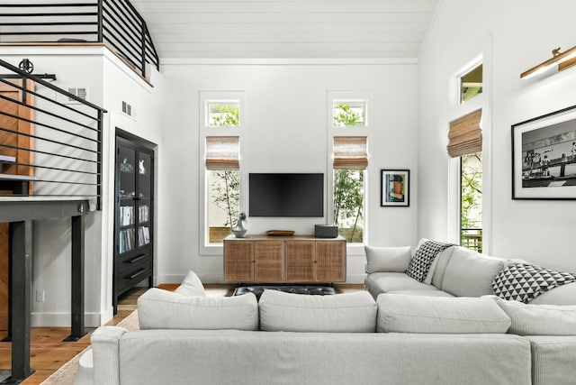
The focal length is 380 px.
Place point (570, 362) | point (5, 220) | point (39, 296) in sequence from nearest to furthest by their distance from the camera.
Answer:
point (570, 362) < point (5, 220) < point (39, 296)

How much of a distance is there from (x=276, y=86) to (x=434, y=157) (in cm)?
254

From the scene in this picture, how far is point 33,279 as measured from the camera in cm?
382

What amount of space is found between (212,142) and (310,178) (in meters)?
1.59

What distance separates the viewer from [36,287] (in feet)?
12.5

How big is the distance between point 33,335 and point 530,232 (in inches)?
182

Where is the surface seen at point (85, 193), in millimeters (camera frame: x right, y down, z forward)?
(-2075, 9, 3855)

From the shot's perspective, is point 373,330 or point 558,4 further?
point 558,4

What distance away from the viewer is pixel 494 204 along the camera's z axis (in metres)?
3.76

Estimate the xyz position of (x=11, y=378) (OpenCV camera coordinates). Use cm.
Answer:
(-202, 135, 274)

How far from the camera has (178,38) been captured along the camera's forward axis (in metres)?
5.45

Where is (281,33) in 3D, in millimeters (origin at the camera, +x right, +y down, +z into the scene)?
(-97, -2279, 5402)

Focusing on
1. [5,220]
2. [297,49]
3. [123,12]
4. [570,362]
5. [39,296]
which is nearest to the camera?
[570,362]

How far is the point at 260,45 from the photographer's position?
18.3 feet

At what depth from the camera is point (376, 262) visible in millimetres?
4352

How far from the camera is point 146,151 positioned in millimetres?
5211

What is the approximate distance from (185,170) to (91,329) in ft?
8.72

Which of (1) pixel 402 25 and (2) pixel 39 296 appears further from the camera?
(1) pixel 402 25

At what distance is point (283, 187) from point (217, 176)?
3.46 ft

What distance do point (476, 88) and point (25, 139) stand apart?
484 centimetres

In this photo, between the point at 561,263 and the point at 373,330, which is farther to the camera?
the point at 561,263

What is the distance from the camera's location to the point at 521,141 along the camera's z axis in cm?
330

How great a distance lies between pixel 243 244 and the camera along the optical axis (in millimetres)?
5270
